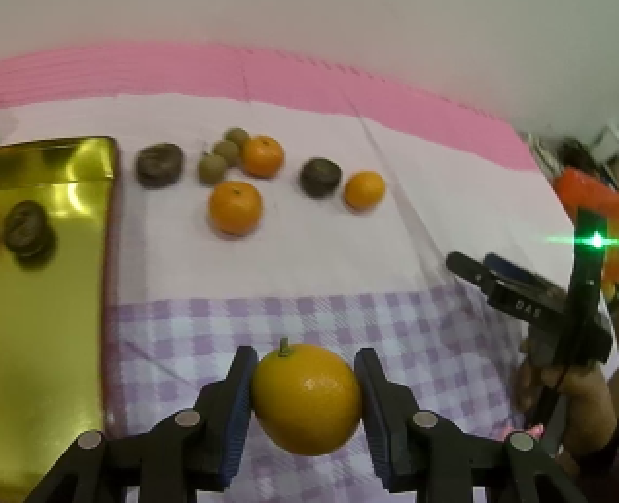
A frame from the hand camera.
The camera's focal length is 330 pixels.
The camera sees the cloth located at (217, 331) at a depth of 207 millimeters.
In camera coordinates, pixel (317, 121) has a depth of 373 millimeters.
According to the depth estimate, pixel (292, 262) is 259 millimeters from the camera.
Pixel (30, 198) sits 199 millimeters from the camera.
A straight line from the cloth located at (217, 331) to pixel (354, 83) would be 419 millimeters long.
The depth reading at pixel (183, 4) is 338 millimeters.
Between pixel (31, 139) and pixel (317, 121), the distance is 319 millimeters.
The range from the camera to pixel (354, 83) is 459 millimeters.
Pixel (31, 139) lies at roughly 228 millimeters from the camera.
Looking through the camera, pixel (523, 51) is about 473 millimeters away.
